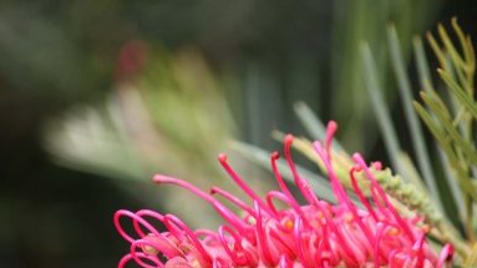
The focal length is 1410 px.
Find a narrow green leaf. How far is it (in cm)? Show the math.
Position in the image: (411, 115)
Edge pixels: (389, 28), (437, 208)
Apparent size = sqrt((437 - 389)^2 + (208 - 28)^2) = 186 px
Real size: about 4.8 cm
Depth = focal length * real size / apparent size = 1410 * 4.8 / 186 = 36.4 cm
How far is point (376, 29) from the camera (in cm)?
46.6
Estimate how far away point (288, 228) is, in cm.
31.4
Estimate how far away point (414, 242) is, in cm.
31.6
